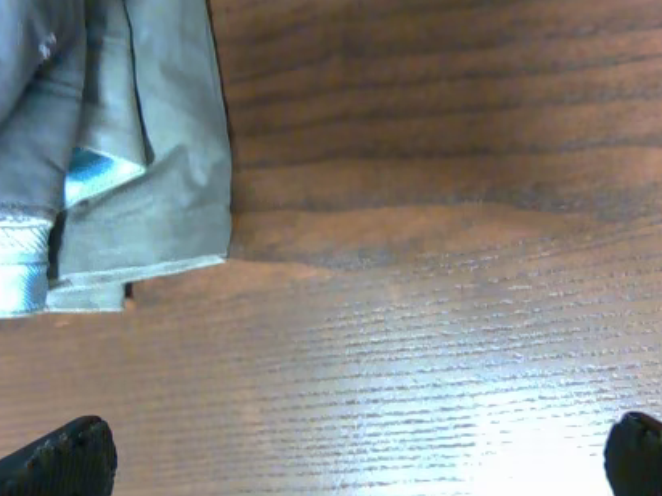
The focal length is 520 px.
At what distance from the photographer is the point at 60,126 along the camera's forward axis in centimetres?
14.5

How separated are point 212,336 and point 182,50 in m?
0.097

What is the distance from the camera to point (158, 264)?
0.171 m

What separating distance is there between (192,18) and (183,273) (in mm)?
85

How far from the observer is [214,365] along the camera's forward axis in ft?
0.624

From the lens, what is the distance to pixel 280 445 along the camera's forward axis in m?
0.188

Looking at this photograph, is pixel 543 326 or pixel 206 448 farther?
pixel 206 448

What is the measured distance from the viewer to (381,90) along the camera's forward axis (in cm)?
17.0

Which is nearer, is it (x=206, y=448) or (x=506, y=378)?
(x=506, y=378)

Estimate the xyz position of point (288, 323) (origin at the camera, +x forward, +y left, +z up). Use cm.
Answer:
(18.3, 1.5, -2.6)

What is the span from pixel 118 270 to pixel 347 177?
0.080m

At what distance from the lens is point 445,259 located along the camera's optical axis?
0.170m

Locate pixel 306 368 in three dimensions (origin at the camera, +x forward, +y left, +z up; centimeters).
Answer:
(18.3, 0.8, -4.2)

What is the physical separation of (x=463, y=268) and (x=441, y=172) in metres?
0.032

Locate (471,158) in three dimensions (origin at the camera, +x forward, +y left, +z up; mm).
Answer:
(166, -45, 29)

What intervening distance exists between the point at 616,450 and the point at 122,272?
0.148 m

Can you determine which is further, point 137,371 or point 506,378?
point 137,371

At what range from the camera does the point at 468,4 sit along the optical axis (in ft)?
0.531

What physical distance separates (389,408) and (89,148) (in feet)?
0.416

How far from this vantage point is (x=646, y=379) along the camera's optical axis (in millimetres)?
159

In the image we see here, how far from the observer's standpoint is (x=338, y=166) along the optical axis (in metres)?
0.175
